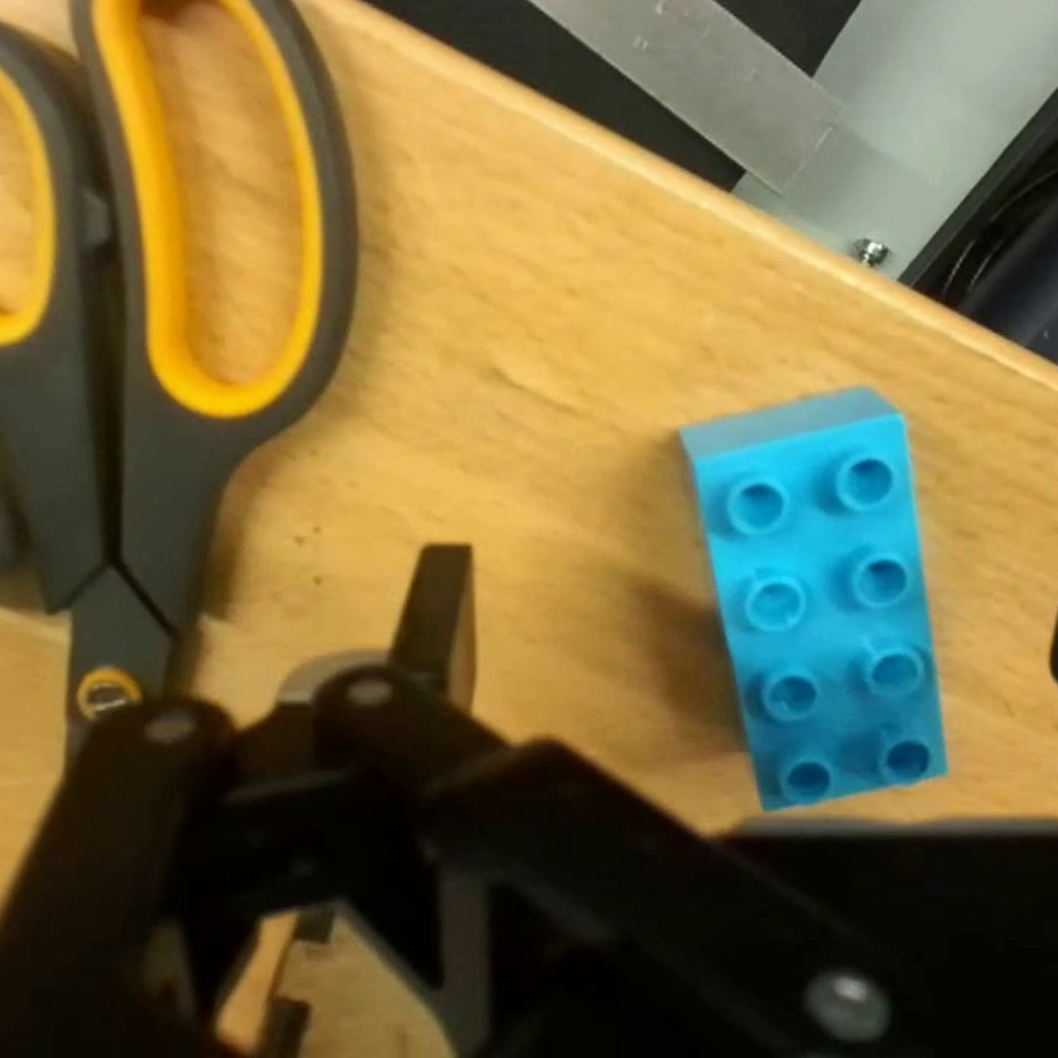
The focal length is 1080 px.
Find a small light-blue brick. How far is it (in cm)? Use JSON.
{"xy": [829, 617], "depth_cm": 18.5}
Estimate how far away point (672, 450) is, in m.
0.195
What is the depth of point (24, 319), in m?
0.168
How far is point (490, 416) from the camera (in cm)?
19.1
